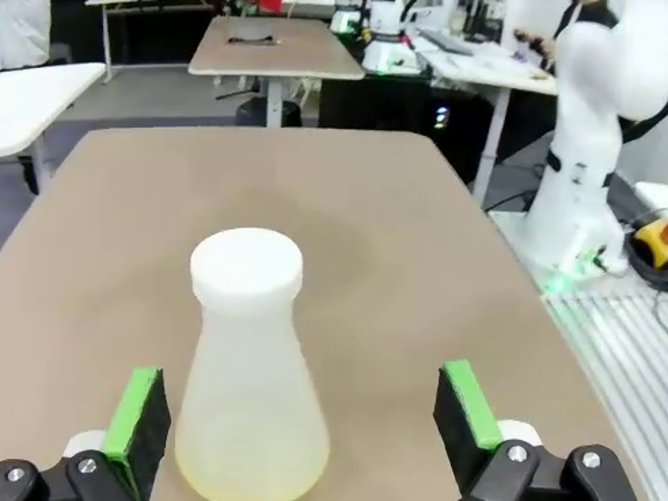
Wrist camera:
<question>how far away is the point at (183, 97) from the point at (10, 18)
In meters, please.</question>
<answer>2.01 meters</answer>
<question>I'd like to know the distance between the point at (308, 116) and the point at (565, 352). In meters, please.</question>
<answer>2.38 meters</answer>
<question>Find the depth of the point at (10, 18). In meters, please.</question>
<answer>1.64 meters</answer>
<question>Tell me the distance from the camera to the point at (285, 255). In meters, please.</question>
<answer>0.22 meters</answer>
<question>Tell me which of the point at (565, 352) and the point at (308, 116) is more distant from the lens.</question>
<answer>The point at (308, 116)</answer>
<question>Between the point at (239, 208) and the point at (429, 19), what's the distance? In meters, please.</question>
<answer>2.35 meters</answer>
<question>Work out which of the point at (183, 97) and the point at (429, 19) is closer to the camera.</question>
<answer>The point at (429, 19)</answer>
<question>Please tell me the depth of the point at (239, 208) as seen from the camera. In meters, please.</question>
<answer>0.59 meters</answer>
